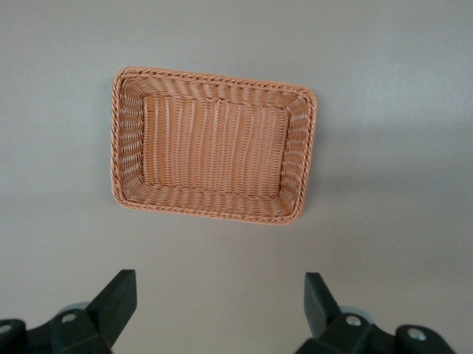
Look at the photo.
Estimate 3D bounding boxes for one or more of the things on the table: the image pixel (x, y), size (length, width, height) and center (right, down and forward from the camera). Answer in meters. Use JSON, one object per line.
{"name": "brown wicker basket", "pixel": [195, 144], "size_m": [0.344, 0.244, 0.063], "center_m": [-0.044, -0.054, 0.528]}

